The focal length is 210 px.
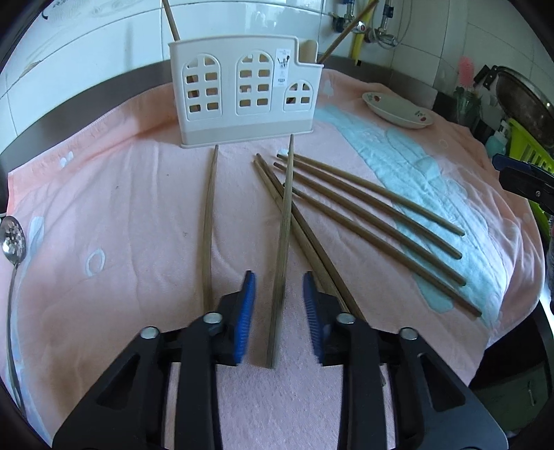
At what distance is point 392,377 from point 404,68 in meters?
0.760

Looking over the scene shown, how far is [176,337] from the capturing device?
0.229 feet

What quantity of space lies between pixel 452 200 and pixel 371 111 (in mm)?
285

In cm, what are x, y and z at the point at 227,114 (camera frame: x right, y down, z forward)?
(-6.3, -13.4, 23.1)

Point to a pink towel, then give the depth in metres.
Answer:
[114,215], 0.165 metres

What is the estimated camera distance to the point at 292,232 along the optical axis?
170 mm

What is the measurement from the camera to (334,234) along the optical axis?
17.2 centimetres

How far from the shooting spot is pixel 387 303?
13.4 cm

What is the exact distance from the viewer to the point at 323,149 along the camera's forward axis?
26.5cm

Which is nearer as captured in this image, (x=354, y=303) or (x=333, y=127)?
(x=354, y=303)

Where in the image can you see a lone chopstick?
(210, 225)

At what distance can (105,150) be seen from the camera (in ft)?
0.755

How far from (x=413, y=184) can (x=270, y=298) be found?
0.756 feet

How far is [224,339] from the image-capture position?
0.226ft

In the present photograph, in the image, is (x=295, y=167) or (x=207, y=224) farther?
(x=295, y=167)

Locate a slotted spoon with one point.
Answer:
(14,242)

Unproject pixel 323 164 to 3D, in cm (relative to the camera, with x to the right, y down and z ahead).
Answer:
(5.0, -6.7, 23.2)

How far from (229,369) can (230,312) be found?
52 millimetres

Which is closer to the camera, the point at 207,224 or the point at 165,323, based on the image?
the point at 165,323

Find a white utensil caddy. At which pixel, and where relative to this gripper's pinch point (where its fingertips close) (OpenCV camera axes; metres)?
(242, 93), offset (-0.043, -0.189, 0.087)

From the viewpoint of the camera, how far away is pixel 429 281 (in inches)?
5.70
